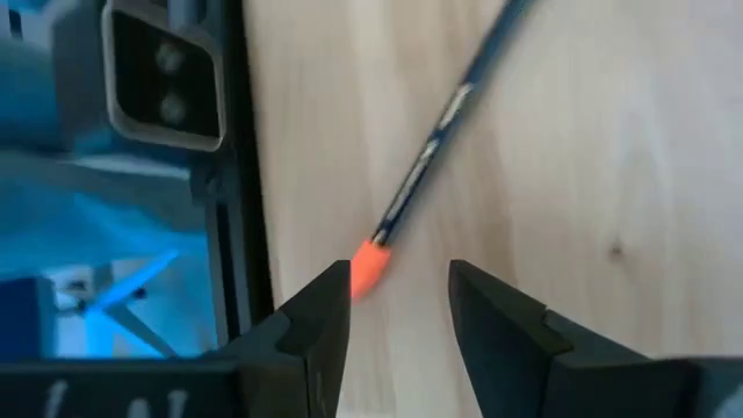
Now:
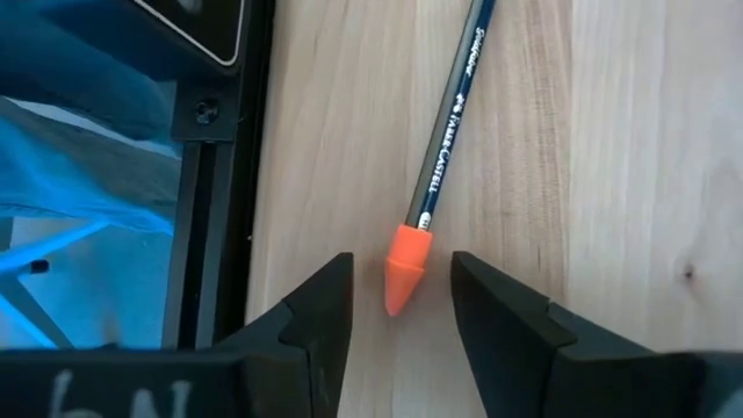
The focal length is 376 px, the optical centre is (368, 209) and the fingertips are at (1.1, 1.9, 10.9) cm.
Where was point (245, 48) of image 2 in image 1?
[230, 128]
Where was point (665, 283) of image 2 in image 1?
[598, 261]
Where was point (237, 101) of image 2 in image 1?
[234, 165]
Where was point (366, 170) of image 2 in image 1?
[341, 199]
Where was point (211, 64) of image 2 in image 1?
[205, 151]
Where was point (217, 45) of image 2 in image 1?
[207, 131]
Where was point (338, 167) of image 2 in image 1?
[319, 201]
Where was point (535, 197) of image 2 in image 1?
[480, 207]
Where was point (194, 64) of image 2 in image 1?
[193, 154]
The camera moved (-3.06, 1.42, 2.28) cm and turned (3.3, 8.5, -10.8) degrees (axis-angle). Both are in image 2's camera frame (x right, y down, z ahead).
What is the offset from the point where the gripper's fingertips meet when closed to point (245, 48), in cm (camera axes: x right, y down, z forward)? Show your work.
Same point in image 1: (230, 128)
Lens distortion: small
Without the rotation = (230, 128) rotated by (-3.3, -8.5, 10.8) degrees = (182, 115)
Disparity in y = 115 - 48 = 67 px
Pixels from centre = 115 - 209 = -94 px
Depth = (focal length × move down - pixels from centre × move ahead) / disparity = (376 × 1.42 - (-94) × 2.28) / 67 = (533.92 - (-214.32)) / 67 = 748.24 / 67 = 11.2 cm
Right of the camera = (x - centre x) × depth / focal length = (245 - 368) × 11.2 / 376 = -3.7 cm
Down from the camera = (y - centre y) × depth / focal length = (48 - 209) × 11.2 / 376 = -4.8 cm
From the fingertips = (right, down, depth) - fingertips = (-3.7, -4.8, 11.2) - (1.1, 1.9, 10.9) = (-4.8, -6.7, 0.3) cm
Would the fingertips close on that exact spot? no
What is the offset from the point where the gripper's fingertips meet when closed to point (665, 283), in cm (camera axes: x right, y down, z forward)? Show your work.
Same point in image 1: (598, 261)
Lens distortion: small
Without the rotation = (598, 261) rotated by (-3.3, -8.5, 10.8) degrees = (515, 313)
Disparity in x = 515 - 665 = -150 px
Pixels from centre = 515 - 368 = 147 px
Depth = (focal length × move right - pixels from centre × move ahead) / disparity = (376 × (-3.06) - 147 × 2.28) / (-150) = (-1150.56 - 335.16) / (-150) = -1485.72 / (-150) = 9.9 cm
Right of the camera = (x - centre x) × depth / focal length = (665 - 368) × 9.9 / 376 = 7.8 cm
Down from the camera = (y - centre y) × depth / focal length = (283 - 209) × 9.9 / 376 = 1.9 cm
From the fingertips = (right, down, depth) - fingertips = (7.8, 1.9, 9.9) - (1.1, 1.9, 10.9) = (6.7, 0.0, -1.0) cm
Would the fingertips close on that exact spot? no
